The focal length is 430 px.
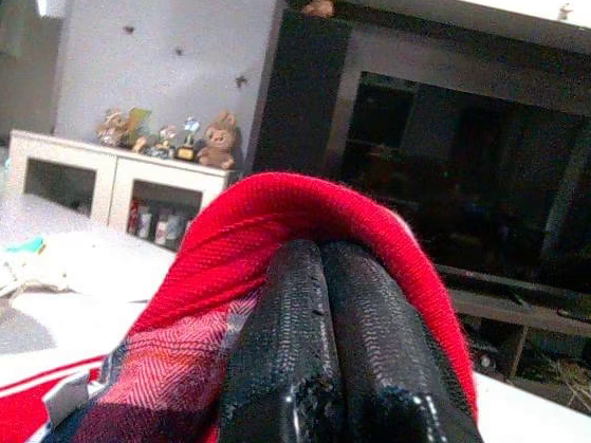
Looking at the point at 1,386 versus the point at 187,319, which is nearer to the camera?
the point at 187,319

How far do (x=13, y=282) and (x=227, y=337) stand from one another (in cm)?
44.6

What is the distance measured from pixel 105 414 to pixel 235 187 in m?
0.055

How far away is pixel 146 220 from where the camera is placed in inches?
56.23

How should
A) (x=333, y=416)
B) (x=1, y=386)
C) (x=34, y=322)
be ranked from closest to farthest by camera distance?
1. (x=333, y=416)
2. (x=1, y=386)
3. (x=34, y=322)

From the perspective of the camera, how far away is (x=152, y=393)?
0.088 metres

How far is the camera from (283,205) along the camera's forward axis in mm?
102

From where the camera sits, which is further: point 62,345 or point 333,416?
point 62,345

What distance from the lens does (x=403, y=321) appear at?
0.064 m

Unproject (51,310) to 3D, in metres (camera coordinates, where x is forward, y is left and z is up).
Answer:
(0.567, 0.327, -0.119)

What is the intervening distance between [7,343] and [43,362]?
6.0cm

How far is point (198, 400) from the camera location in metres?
0.090

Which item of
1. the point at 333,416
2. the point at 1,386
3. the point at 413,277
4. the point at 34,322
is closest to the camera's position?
the point at 333,416

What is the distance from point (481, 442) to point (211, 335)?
59mm

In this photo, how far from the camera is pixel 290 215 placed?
10.3 centimetres

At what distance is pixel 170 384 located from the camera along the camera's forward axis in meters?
0.090

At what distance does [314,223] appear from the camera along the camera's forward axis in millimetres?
100

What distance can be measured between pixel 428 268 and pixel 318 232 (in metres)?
0.028

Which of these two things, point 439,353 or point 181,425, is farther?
point 181,425

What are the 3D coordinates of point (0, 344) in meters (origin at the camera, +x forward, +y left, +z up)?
(0.460, 0.320, -0.133)

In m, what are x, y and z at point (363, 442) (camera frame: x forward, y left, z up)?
(0.056, -0.009, -0.028)

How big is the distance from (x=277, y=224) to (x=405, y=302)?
1.68 inches

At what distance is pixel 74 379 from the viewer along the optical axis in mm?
93
